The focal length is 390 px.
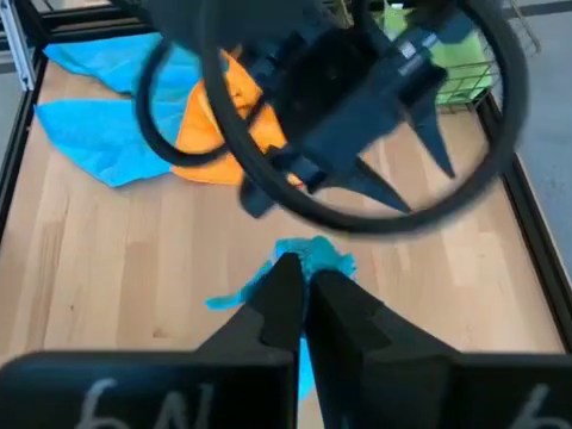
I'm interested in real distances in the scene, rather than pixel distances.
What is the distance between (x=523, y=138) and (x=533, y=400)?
1808 mm

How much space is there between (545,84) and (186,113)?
1.71 meters

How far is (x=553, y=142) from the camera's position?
5.122 ft

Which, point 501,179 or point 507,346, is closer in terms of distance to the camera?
point 507,346

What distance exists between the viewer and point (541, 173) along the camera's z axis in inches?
59.10

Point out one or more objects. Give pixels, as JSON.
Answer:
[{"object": "teal towel", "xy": [303, 252]}]

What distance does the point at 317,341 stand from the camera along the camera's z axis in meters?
0.09

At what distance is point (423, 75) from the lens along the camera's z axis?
21.6 cm

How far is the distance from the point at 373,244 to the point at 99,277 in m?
0.37

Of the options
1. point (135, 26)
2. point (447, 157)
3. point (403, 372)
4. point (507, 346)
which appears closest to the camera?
point (403, 372)

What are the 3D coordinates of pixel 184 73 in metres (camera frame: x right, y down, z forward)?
(-0.172, -0.237, 0.637)

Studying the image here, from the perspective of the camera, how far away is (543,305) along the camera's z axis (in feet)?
1.55

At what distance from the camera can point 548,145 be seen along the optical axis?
1553 mm

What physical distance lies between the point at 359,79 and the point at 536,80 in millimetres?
1918

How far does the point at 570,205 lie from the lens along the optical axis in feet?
4.73

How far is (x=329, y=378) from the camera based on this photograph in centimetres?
7.7

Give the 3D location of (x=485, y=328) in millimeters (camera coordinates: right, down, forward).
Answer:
(232, 133, 464)

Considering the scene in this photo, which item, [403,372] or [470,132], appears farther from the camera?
[470,132]
